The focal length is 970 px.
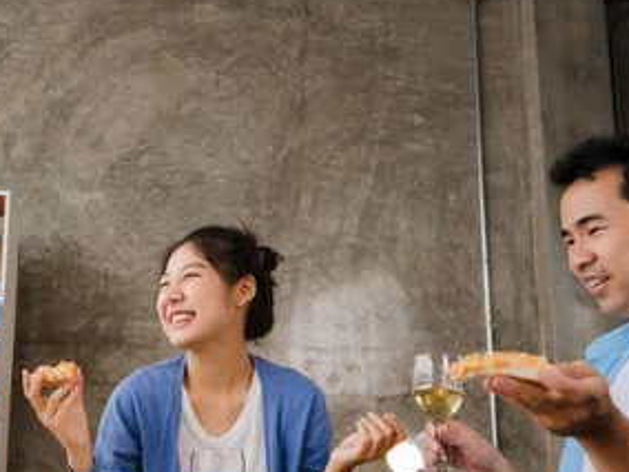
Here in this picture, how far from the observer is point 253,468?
2206 millimetres

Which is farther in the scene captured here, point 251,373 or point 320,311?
point 320,311

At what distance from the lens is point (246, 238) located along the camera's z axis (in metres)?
2.63

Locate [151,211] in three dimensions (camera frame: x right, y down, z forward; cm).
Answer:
(-75, -11, 445)

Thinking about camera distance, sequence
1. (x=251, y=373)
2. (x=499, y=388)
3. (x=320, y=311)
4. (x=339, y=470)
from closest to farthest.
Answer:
(x=499, y=388)
(x=339, y=470)
(x=251, y=373)
(x=320, y=311)

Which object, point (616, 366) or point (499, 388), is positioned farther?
point (616, 366)

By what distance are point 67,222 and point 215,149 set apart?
777 mm

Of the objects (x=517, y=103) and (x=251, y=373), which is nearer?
(x=251, y=373)

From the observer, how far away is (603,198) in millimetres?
1901

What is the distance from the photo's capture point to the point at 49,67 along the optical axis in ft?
14.9

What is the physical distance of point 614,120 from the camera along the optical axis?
478 cm

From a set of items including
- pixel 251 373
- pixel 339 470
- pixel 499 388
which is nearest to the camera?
pixel 499 388

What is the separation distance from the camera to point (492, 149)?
15.8ft

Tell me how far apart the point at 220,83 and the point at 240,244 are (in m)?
2.26

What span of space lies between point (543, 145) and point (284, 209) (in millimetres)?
1204

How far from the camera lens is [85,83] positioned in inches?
179

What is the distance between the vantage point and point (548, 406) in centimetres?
120

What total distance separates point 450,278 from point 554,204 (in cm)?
55

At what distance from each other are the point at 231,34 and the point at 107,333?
5.17ft

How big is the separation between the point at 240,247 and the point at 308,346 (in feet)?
6.34

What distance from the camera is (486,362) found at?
1.35 metres

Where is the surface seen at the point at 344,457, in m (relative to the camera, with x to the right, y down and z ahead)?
(0.05, 0.42, 1.86)

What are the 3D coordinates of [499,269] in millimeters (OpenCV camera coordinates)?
(842, 156, 4673)
